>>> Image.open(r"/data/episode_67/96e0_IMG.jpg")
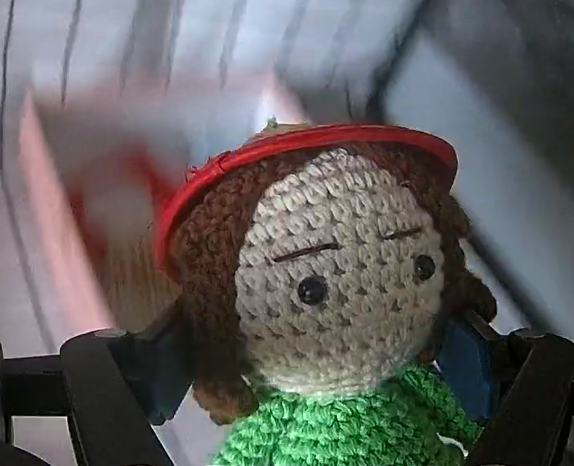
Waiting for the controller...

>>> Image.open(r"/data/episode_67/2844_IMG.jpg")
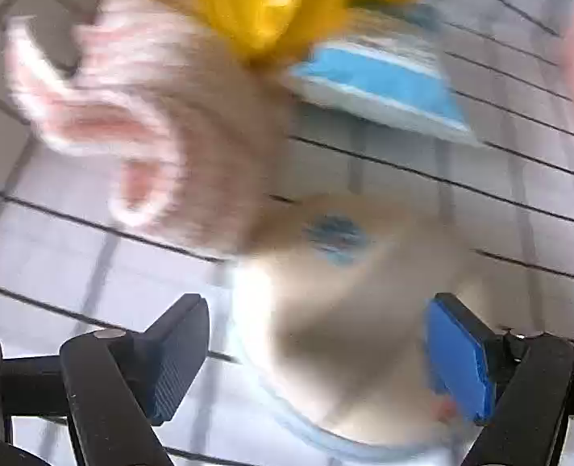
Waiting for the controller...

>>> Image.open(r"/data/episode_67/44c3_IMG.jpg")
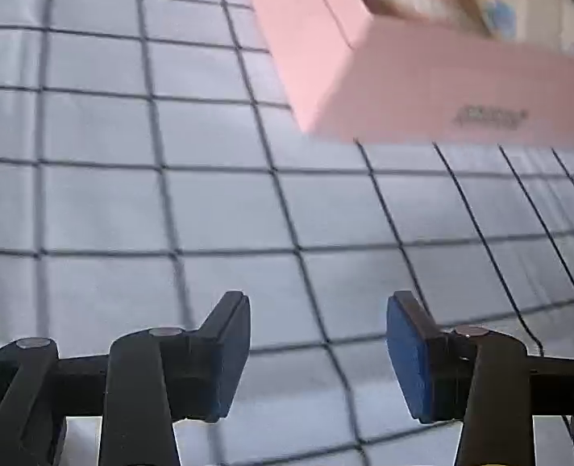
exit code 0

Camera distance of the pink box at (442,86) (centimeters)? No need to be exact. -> ~26 centimetres.
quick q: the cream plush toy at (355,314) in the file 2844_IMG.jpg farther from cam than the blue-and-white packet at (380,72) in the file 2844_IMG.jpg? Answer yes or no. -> No.
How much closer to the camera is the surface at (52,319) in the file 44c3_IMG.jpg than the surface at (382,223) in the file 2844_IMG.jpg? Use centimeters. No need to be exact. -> 3 centimetres.
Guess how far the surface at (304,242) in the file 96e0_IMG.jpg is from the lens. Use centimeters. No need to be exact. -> ~12 centimetres.
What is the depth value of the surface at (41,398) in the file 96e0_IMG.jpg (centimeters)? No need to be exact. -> ~9 centimetres.
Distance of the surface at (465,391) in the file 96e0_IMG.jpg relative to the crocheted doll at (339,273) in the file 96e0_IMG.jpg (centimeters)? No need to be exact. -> ~3 centimetres.
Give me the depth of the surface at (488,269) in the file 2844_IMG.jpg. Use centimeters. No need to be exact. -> ~27 centimetres.
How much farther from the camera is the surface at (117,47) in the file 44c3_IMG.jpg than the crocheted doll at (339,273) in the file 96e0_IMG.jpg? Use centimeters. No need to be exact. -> 14 centimetres.
